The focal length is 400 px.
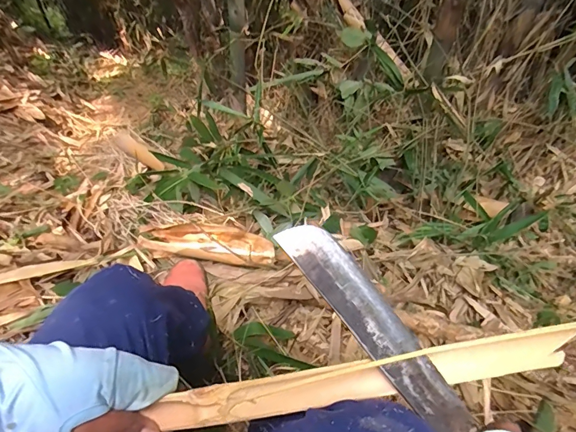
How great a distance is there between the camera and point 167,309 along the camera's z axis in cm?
55.1

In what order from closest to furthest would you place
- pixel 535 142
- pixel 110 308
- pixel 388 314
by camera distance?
pixel 388 314
pixel 110 308
pixel 535 142

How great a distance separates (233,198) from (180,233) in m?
0.302

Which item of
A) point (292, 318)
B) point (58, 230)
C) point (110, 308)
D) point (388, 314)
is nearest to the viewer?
point (388, 314)

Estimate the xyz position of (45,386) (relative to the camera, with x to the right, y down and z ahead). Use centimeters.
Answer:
(-18.5, 13.0, 30.5)

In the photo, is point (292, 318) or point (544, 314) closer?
point (292, 318)

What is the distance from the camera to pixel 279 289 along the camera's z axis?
97.4cm

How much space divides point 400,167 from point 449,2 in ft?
2.070

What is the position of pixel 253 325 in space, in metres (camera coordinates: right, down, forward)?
(-0.078, 0.248, 0.911)

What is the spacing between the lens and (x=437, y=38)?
63.77 inches

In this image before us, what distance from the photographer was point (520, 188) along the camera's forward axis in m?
1.827

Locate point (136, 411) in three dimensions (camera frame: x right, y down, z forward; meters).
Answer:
(-0.123, 0.159, 0.326)

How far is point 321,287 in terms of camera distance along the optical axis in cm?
31.6

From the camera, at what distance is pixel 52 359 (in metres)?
0.321

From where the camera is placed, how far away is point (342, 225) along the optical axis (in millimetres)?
1155

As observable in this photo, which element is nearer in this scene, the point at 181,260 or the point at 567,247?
the point at 181,260

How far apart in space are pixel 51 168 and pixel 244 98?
1.249 m

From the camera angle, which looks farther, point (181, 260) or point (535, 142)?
point (535, 142)

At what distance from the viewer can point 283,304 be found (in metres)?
1.000

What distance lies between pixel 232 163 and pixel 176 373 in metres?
1.037

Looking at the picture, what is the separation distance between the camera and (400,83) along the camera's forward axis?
1575 millimetres

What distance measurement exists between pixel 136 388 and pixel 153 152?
1207 mm

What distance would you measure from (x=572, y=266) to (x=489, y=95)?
2.812ft
